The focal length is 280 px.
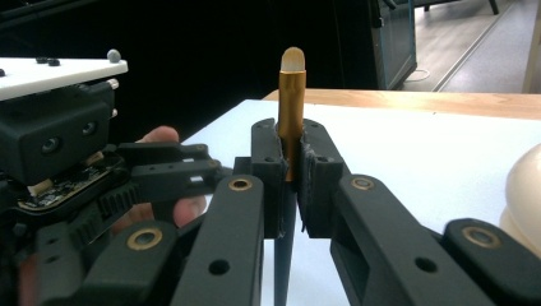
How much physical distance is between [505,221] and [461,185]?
4.04 inches

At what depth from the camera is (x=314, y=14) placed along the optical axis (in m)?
1.340

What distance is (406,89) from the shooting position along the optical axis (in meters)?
1.852

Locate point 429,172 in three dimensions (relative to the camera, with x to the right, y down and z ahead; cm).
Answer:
(16.7, 2.1, 28.9)

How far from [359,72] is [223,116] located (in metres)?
1.108

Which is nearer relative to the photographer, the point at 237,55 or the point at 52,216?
the point at 52,216

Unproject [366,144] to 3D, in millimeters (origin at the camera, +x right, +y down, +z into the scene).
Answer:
(127, -10, 364)

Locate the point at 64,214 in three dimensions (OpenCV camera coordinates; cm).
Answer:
(-9.3, 2.8, 12.5)

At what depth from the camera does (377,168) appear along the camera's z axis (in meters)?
0.320

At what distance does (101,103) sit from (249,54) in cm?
149.9

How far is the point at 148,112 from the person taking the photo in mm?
1159

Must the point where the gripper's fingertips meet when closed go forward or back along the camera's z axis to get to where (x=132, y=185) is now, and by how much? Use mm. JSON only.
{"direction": "forward", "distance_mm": 35}

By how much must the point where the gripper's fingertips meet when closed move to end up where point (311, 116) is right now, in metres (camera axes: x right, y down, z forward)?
(0.063, -0.068, 0.363)

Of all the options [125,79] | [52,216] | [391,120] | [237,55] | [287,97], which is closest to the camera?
[287,97]

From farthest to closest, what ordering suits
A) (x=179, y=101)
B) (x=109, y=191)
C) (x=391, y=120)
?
(x=179, y=101)
(x=391, y=120)
(x=109, y=191)

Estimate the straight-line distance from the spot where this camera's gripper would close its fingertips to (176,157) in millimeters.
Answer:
91

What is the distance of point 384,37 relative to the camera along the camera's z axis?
5.161 ft

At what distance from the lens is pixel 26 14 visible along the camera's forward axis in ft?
2.738

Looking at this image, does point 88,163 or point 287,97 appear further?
point 88,163

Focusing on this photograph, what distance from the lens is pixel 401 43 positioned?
1.829 metres

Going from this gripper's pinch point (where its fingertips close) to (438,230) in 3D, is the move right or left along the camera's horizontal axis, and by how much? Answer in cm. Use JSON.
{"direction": "right", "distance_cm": 13.4}

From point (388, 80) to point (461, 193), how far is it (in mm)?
1667

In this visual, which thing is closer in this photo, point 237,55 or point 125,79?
point 125,79

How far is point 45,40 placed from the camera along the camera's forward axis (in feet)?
2.883

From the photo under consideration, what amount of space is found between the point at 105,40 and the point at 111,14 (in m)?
0.096

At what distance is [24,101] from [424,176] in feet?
1.053

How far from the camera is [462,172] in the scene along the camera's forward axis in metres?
0.274
